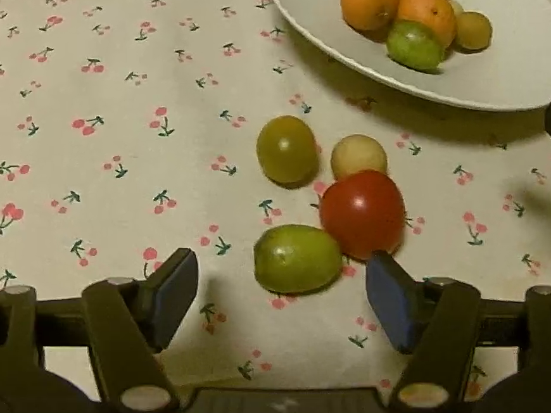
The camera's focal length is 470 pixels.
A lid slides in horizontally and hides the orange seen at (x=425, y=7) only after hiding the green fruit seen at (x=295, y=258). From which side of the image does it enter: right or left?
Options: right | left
left
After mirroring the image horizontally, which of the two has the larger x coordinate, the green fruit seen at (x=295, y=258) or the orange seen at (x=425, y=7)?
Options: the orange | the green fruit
the green fruit
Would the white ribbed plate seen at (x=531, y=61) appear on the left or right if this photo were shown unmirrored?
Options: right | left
right
